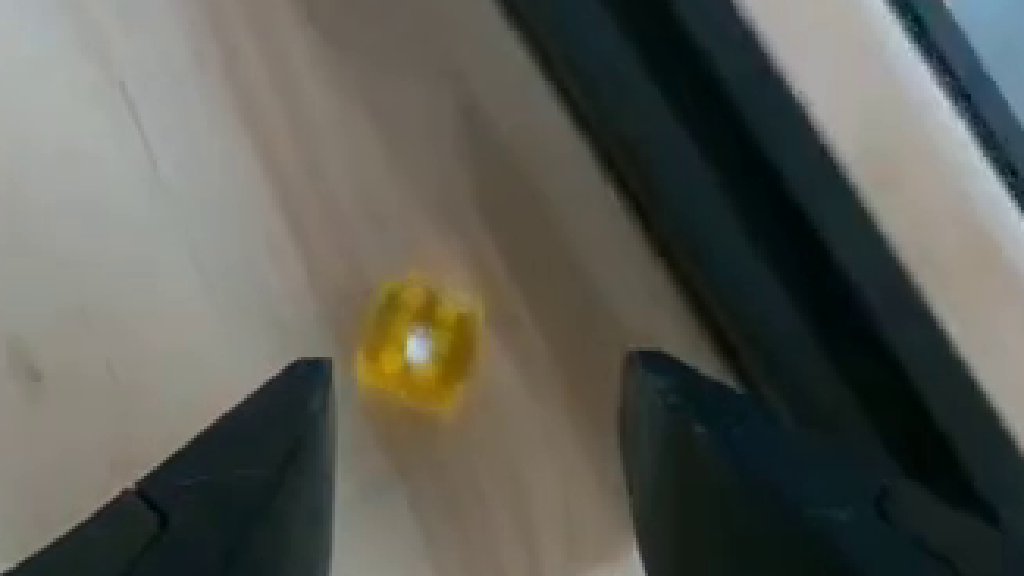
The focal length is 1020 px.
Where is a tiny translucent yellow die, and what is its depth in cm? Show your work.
Position in the image: (424, 324)
Opposite edges: (398, 402), (442, 288)
Span in the image = sqrt((442 - 398)^2 + (402 - 288)^2) = 122 px
Physical span: about 1.5 cm
Depth = focal length * physical span / span in the image = 1020 * 1.5 / 122 = 12.5 cm
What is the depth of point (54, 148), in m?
0.134
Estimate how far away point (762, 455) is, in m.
0.081
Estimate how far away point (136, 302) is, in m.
0.133
